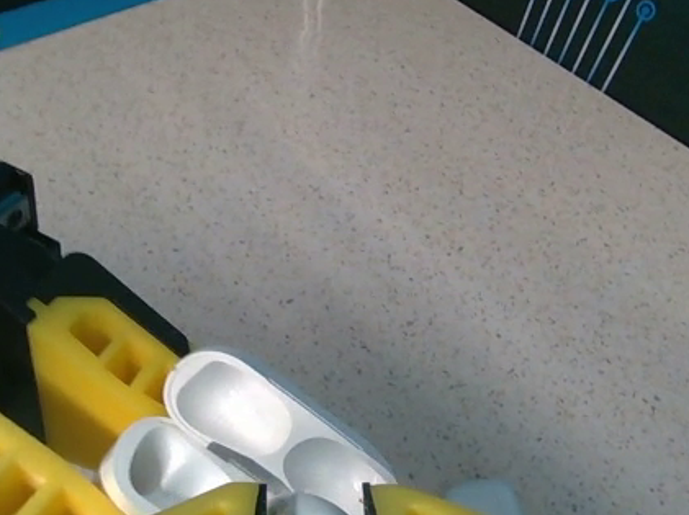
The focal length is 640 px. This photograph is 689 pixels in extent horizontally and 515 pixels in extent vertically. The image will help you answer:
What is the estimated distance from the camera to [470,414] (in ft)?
1.354

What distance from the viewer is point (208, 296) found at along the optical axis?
447 mm

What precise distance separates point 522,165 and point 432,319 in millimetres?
193

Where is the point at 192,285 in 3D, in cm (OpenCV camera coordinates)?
(-10.9, 2.0, 45.3)

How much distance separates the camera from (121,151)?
0.530 meters

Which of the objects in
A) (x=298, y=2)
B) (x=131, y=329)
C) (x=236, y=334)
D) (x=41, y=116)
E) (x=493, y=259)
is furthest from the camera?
(x=298, y=2)

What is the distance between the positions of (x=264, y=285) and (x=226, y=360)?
0.327m

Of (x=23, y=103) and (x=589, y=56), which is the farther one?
(x=589, y=56)

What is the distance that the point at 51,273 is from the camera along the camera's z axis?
0.489ft

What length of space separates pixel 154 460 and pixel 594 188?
20.06 inches

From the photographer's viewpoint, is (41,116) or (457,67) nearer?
(41,116)

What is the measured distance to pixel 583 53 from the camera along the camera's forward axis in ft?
2.152

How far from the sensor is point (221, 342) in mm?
425

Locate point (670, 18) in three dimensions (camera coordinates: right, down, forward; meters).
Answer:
(0.284, -0.208, 0.580)

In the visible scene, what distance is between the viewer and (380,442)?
39.4cm

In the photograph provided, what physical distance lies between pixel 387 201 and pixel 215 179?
14.1cm

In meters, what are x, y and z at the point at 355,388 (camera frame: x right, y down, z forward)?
(0.007, 0.085, 0.415)

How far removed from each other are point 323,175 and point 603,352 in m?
0.253

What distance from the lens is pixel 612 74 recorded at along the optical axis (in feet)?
2.103

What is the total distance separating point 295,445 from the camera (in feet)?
0.454

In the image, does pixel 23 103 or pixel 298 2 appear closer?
pixel 23 103

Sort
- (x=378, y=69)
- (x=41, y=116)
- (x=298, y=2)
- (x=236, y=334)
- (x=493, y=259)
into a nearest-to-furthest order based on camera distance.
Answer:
(x=236, y=334) → (x=493, y=259) → (x=41, y=116) → (x=378, y=69) → (x=298, y=2)

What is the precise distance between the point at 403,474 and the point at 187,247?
22.5 centimetres
